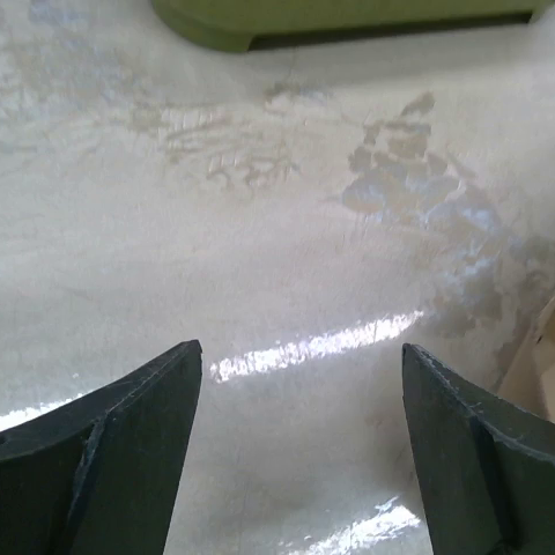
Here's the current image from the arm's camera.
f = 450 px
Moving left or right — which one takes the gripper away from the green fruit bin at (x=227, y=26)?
Right
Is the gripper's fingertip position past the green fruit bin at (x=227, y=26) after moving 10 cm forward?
No
